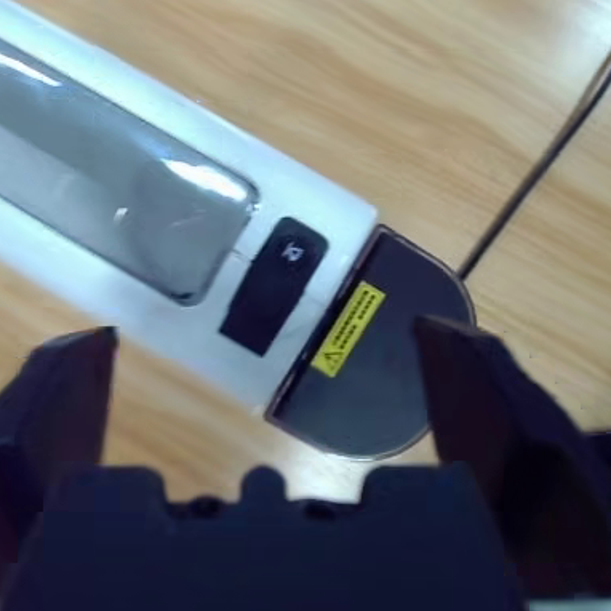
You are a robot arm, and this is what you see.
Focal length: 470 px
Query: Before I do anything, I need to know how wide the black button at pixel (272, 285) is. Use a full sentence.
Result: Side to side, the width of the black button at pixel (272, 285) is about 20 millimetres.
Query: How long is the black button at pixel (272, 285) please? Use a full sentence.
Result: A ruler laid along the black button at pixel (272, 285) would read about 47 millimetres.
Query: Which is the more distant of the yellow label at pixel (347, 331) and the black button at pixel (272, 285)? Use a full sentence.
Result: Between the yellow label at pixel (347, 331) and the black button at pixel (272, 285), the greater distance from the camera belongs to the yellow label.
